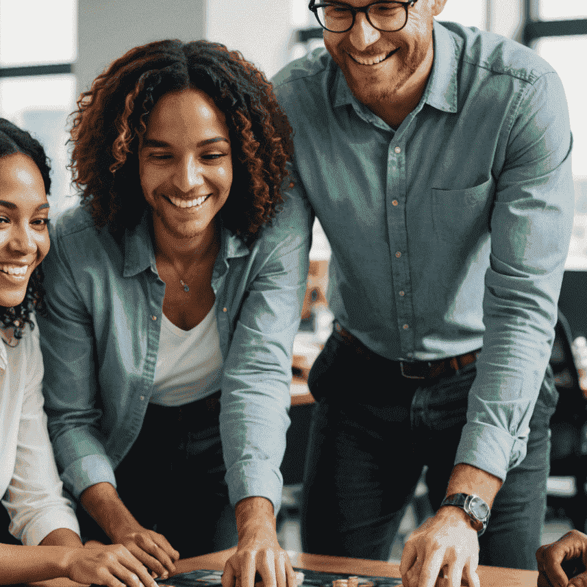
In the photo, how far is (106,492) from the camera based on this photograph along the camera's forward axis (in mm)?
2153

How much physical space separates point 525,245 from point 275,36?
5423 mm

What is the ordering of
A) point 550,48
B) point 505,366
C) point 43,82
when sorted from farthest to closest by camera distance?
1. point 43,82
2. point 550,48
3. point 505,366

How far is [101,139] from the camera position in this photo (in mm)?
2208

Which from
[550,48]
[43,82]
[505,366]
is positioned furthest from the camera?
[43,82]

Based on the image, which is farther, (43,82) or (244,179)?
(43,82)

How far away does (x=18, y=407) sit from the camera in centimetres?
212

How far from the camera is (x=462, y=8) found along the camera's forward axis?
7235 millimetres

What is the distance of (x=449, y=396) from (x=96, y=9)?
18.4 ft

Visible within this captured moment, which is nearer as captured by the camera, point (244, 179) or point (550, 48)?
point (244, 179)

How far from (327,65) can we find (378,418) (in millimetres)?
680

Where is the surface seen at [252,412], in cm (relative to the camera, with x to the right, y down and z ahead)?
(-7, 20, 214)

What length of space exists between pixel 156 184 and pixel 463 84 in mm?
595

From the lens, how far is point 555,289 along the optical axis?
220 cm

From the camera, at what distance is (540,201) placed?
2184 mm

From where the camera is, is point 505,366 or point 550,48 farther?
point 550,48

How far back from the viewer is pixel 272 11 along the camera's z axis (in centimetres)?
734

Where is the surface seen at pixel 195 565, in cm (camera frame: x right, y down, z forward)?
(-16, 45, 207)

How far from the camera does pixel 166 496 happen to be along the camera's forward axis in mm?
2331

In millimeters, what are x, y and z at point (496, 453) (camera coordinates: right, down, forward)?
(327, 256, 2032)

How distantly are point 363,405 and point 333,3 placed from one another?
2.45 ft

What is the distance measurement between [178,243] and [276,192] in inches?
7.8

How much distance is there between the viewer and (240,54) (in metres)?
2.31
